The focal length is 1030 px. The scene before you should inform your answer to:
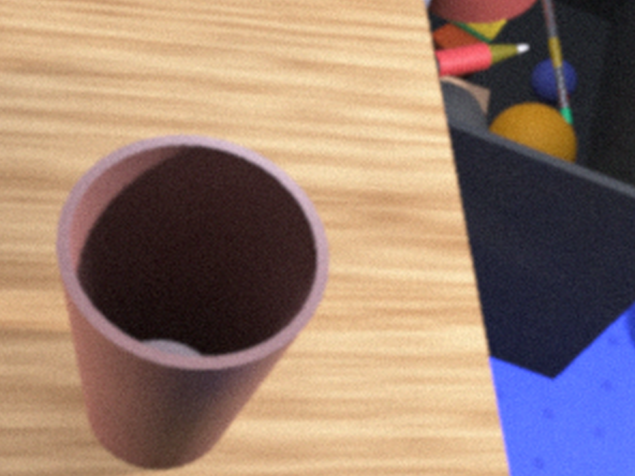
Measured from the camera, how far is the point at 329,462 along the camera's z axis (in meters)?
0.337

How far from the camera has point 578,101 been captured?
36.20 inches

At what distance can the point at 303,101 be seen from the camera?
1.360ft

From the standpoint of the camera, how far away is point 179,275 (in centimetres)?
31.3

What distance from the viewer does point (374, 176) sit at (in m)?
0.403

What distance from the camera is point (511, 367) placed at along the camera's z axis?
2.506 ft

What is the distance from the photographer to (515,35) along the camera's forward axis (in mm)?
945

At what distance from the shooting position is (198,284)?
0.316 m

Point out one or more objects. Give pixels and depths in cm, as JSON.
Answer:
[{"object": "marker", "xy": [473, 58], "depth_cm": 69.0}]
